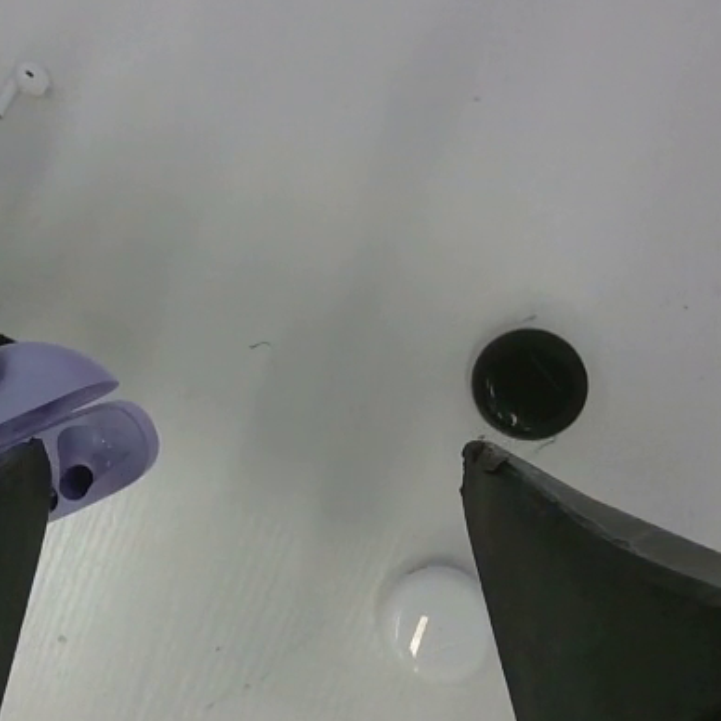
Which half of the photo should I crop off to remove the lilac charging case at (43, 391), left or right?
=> Left
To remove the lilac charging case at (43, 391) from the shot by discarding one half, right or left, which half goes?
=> Left
